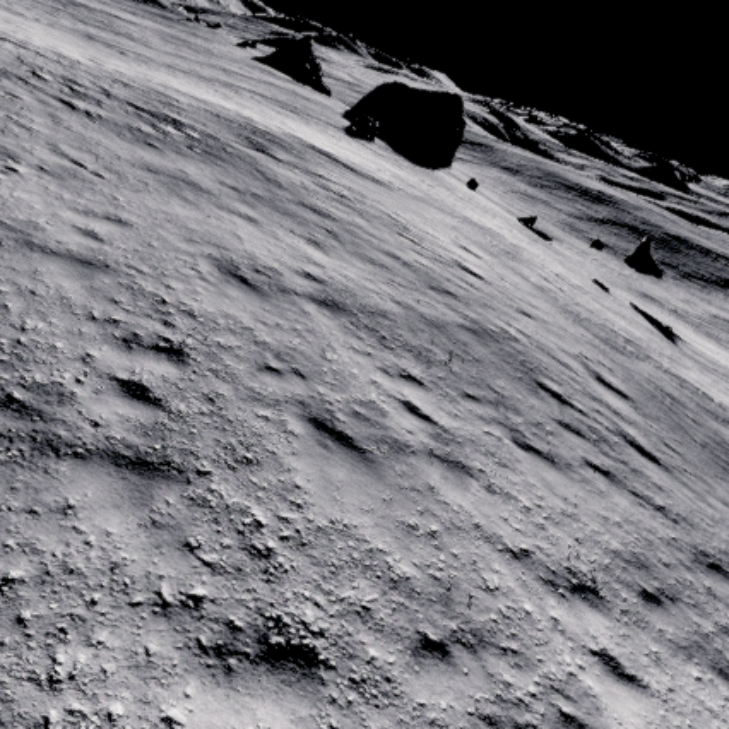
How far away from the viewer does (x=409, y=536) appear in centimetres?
581

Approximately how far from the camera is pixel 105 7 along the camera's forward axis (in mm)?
76127

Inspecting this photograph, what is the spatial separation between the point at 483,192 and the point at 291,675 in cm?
6854

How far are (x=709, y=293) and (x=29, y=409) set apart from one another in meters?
85.0

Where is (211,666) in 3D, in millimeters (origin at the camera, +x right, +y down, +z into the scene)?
(-1098, 2162, 3673)

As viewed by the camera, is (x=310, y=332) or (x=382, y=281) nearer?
(x=310, y=332)

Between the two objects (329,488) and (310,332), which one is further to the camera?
(310,332)

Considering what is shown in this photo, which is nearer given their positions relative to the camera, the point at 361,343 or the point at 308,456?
the point at 308,456

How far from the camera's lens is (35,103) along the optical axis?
13983 mm

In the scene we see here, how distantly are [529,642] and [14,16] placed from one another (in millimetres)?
44511

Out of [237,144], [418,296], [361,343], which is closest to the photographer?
[361,343]

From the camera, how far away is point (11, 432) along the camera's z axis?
464 centimetres

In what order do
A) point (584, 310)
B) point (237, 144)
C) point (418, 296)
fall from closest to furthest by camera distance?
point (418, 296), point (237, 144), point (584, 310)

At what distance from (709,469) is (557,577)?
368 inches

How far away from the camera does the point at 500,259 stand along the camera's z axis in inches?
890

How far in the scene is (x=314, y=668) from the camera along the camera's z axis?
158 inches

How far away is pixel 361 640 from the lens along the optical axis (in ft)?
14.5

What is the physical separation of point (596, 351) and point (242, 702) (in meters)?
15.8

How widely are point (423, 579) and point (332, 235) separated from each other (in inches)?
431

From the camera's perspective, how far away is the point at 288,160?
2083cm

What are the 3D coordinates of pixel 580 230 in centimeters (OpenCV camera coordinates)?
(2965, -1825, 8054)

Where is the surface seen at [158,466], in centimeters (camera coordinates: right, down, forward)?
(-199, 99, 506)

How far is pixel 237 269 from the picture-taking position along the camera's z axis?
32.4ft
